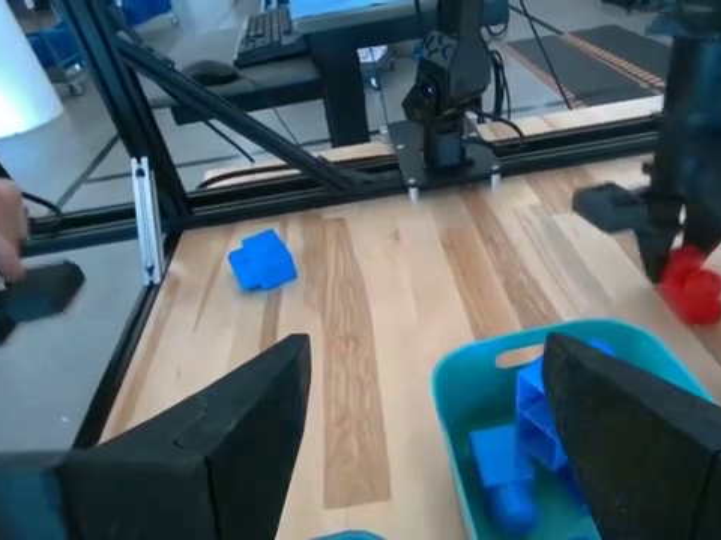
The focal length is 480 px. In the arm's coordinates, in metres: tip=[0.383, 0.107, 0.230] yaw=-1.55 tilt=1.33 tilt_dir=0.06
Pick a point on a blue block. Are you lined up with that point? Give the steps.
Blue block: pixel (260, 261)
Spot straight below the gripper: below the image
Error right in the image ≈ -0.172 m
Error up in the image ≈ 0.347 m
Image right, in the arm's axes = (cos(yaw), sin(yaw)) = (cos(-1.55), sin(-1.55)) = (0.021, -1.000)
Image up, in the arm's axes = (-sin(yaw), cos(yaw)) = (1.000, 0.021)
Move = error right × image right + error up × image up = -0.172 × (0.021, -1.000) + 0.347 × (1.000, 0.021) = (0.343, 0.179) m
New position = tip + move = (0.383, 0.107) + (0.343, 0.179) = (0.726, 0.286) m
Distance to move = √(0.343² + 0.179²) = 0.387 m
Lined up (within 0.02 m)? 0.387 ≥ 0.02, so no
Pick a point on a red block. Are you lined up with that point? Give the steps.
Red block: pixel (691, 284)
Spot straight below the gripper: below the image
Error right in the image ≈ 0.221 m
Error up in the image ≈ 0.252 m
Image right, in the arm's axes = (cos(yaw), sin(yaw)) = (cos(-1.55), sin(-1.55)) = (0.021, -1.000)
Image up, in the arm's axes = (-sin(yaw), cos(yaw)) = (1.000, 0.021)
Move = error right × image right + error up × image up = 0.221 × (0.021, -1.000) + 0.252 × (1.000, 0.021) = (0.257, -0.216) m
New position = tip + move = (0.383, 0.107) + (0.257, -0.216) = (0.640, -0.109) m
Distance to move = √(0.257² + (-0.216)²) = 0.336 m
Lined up (within 0.02 m)? 0.336 ≥ 0.02, so no
